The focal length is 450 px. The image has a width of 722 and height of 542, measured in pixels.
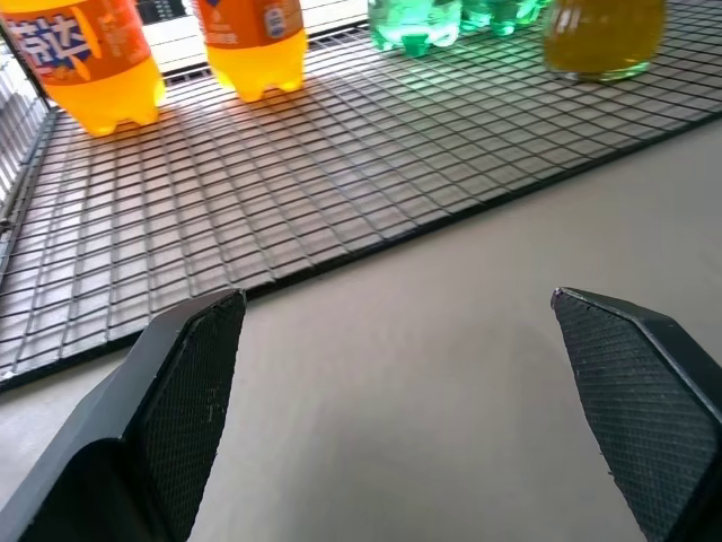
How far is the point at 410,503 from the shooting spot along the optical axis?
101 millimetres

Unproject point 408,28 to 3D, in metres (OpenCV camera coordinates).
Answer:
(0.032, -0.174, 0.316)

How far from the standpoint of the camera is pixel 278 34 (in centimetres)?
27.1

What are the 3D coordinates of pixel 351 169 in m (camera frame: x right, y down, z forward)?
(-0.006, -0.049, 0.213)

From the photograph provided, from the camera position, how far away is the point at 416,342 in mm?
133

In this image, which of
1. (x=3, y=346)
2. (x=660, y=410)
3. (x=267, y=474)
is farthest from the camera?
(x=3, y=346)

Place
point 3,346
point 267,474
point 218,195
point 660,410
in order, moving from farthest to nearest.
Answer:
point 218,195 → point 3,346 → point 267,474 → point 660,410

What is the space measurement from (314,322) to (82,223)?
5.50 inches

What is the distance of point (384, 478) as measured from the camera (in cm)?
10.7

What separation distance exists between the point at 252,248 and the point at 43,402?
8.3cm

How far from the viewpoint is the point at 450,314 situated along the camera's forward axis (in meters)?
0.139

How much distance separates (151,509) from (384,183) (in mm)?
160

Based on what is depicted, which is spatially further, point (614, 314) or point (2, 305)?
point (2, 305)

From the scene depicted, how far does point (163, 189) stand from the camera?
0.227 meters

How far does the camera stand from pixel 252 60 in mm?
274

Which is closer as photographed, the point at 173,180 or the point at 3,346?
the point at 3,346

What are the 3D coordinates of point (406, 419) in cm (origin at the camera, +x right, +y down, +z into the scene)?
(1.1, 3.9, 11.7)

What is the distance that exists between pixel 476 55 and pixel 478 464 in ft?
1.003

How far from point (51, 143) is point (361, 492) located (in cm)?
32.5

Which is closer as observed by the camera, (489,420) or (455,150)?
(489,420)

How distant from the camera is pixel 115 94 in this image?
10.62 inches

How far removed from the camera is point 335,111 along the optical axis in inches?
11.01

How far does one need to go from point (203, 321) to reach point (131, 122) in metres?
0.298
